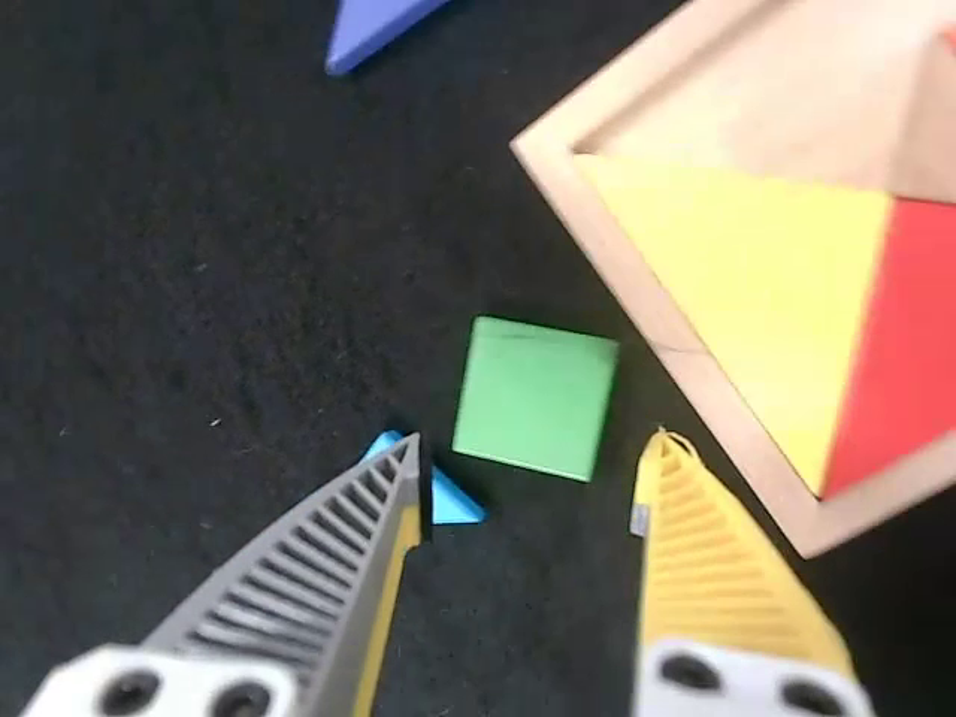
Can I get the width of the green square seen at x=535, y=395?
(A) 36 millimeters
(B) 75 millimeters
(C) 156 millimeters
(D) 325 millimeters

A

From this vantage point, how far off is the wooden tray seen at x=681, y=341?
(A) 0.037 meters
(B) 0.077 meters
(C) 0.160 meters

C

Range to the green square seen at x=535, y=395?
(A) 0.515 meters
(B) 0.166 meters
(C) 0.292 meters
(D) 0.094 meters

B

